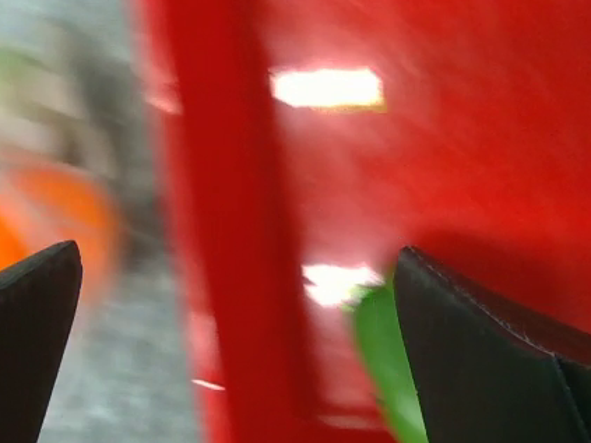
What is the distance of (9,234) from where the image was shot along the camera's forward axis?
10.46 inches

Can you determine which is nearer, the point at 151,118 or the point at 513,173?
the point at 513,173

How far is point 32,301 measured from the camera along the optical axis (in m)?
0.117

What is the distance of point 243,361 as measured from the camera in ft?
0.915

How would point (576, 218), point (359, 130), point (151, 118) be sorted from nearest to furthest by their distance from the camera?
1. point (576, 218)
2. point (359, 130)
3. point (151, 118)

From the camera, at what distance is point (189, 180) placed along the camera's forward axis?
0.252 meters

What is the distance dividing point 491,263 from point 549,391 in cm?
21.9

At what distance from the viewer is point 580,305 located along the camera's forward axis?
275 millimetres

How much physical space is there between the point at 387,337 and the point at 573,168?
4.70 inches

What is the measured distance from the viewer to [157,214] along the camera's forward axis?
13.66 inches

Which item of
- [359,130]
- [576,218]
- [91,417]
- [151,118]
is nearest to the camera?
[576,218]

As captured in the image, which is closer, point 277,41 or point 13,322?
point 13,322

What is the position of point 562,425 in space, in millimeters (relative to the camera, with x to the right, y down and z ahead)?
(33, 25, 72)

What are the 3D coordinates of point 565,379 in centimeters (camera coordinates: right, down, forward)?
(3.3, 2.0, 7.2)

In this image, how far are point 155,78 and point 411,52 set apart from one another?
5.11 inches

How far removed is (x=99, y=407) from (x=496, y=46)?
1.117 feet

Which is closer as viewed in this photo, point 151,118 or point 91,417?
point 151,118

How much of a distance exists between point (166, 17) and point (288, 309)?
173 mm

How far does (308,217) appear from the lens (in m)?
0.311

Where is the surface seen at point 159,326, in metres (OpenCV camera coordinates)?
(-0.089, 0.069, 0.359)

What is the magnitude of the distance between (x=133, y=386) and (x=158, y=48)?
9.28 inches

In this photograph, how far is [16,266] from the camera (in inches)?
4.79

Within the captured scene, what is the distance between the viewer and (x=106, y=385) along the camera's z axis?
0.380 meters
